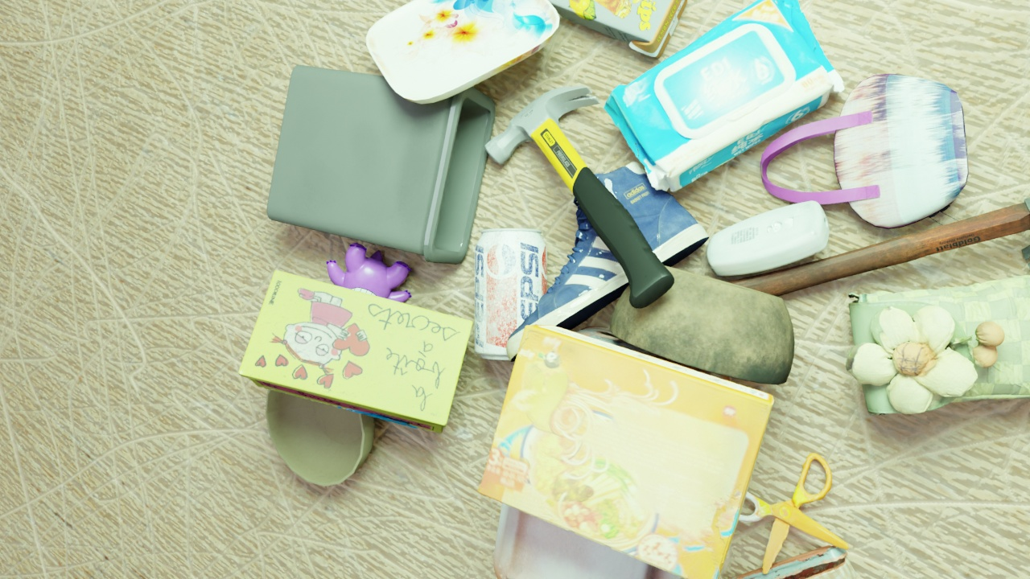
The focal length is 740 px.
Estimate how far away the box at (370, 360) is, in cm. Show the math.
Endpoints: (255, 325), (458, 378)
Actual size ≈ 22.7 cm
Size in pixels = √((458 − 255)² + (378 − 325)²) = 210 px
Distance = focal length × actual size / size in pixels = 740 × 22.7 / 210 = 80.0 cm
